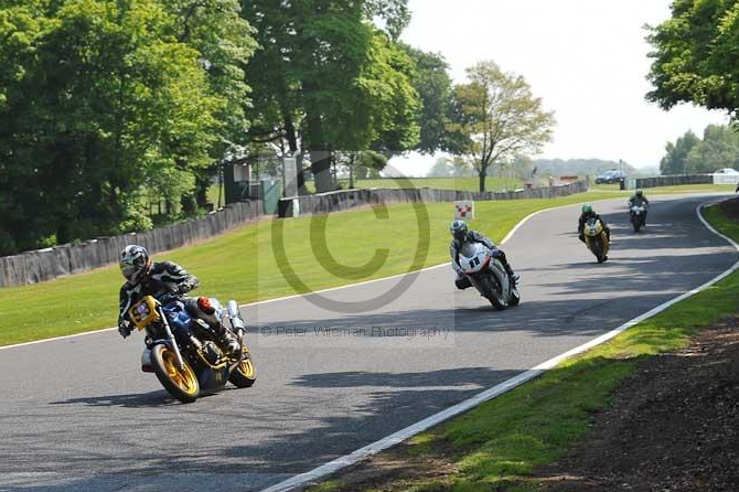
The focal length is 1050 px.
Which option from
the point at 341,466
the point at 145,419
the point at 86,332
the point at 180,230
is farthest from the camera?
the point at 180,230

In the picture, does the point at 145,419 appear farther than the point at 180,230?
No

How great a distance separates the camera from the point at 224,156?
63.0m

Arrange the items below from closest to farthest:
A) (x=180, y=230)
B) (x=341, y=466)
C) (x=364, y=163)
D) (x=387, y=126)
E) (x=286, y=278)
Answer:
(x=341, y=466)
(x=286, y=278)
(x=180, y=230)
(x=387, y=126)
(x=364, y=163)

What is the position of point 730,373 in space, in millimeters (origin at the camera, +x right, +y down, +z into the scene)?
(3341, 1178, 9766)

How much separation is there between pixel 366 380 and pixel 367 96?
160ft

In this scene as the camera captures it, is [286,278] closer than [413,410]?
No

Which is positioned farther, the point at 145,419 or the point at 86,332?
the point at 86,332

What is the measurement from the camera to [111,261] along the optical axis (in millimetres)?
37604

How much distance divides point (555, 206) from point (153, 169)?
24544 mm

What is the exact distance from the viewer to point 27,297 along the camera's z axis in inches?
1149

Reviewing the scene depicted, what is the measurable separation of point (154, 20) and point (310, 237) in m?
13.4

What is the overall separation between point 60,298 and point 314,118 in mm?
35378

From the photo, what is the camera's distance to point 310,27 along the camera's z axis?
2306 inches

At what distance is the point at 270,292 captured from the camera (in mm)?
25312

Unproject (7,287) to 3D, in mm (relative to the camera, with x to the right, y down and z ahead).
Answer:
(-11166, 1274, 32264)

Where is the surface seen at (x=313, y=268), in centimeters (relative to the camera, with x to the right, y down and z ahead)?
(-178, 72, 3357)

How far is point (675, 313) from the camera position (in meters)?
16.0

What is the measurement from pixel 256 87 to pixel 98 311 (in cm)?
4033

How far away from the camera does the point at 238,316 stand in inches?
465

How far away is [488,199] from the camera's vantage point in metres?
76.9

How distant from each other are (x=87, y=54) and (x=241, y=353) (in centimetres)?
3883

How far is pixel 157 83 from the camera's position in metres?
48.4
